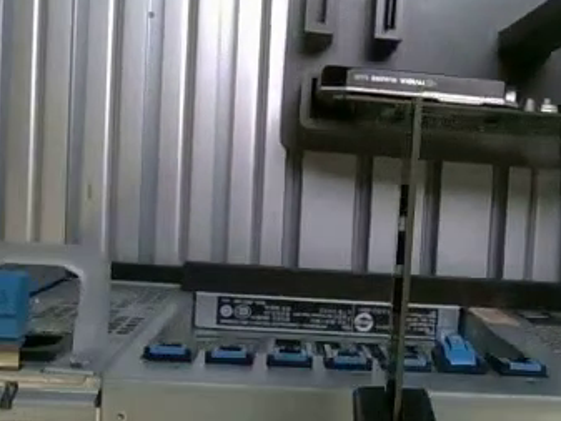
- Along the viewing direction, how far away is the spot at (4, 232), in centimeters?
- 36.8 centimeters
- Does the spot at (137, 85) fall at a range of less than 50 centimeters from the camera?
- yes
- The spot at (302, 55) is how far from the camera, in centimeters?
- 36.0 centimeters
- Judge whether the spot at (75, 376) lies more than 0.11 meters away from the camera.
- yes
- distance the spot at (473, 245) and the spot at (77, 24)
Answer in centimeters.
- 25.1 centimeters
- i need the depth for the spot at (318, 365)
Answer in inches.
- 8.9 inches
